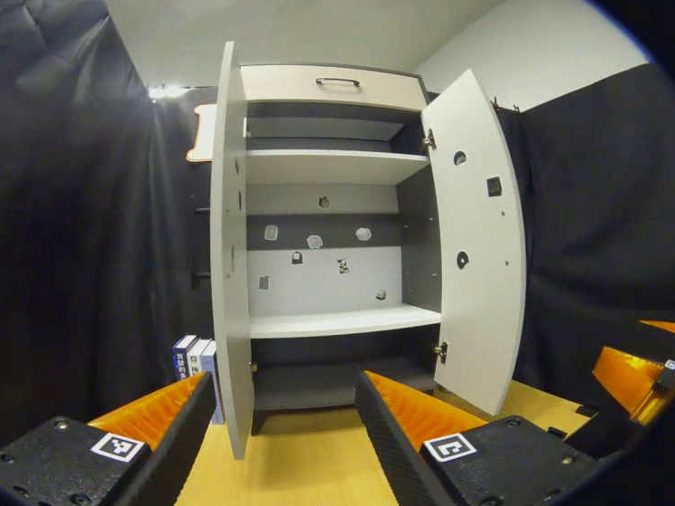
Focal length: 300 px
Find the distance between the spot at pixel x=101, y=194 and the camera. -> 23.7 inches.
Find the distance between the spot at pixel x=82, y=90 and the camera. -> 15.1 inches.
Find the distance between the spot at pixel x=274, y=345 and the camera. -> 34.2 inches.
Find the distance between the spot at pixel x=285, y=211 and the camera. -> 35.2 inches.
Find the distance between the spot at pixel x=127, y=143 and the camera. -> 28.8 inches.
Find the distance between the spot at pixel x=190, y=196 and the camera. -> 38.5 inches.
